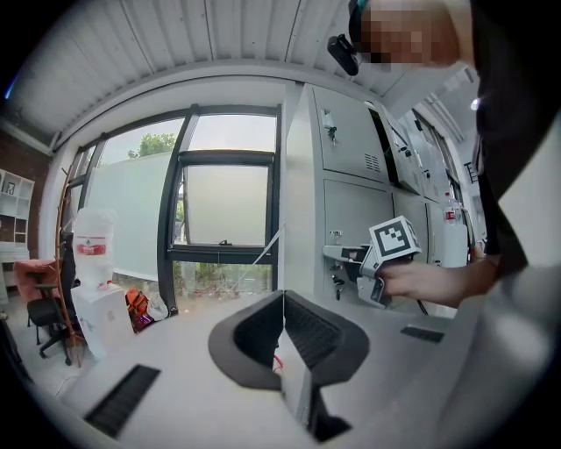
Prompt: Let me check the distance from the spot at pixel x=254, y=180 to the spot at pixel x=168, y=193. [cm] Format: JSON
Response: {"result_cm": 75.2}

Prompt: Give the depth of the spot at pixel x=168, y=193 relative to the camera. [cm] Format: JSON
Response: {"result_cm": 88.4}

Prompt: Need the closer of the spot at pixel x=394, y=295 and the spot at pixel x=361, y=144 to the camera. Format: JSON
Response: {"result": "spot at pixel x=394, y=295"}

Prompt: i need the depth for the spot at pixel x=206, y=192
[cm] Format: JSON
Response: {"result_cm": 110.3}

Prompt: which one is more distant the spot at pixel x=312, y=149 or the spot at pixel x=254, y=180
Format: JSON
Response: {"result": "spot at pixel x=254, y=180"}

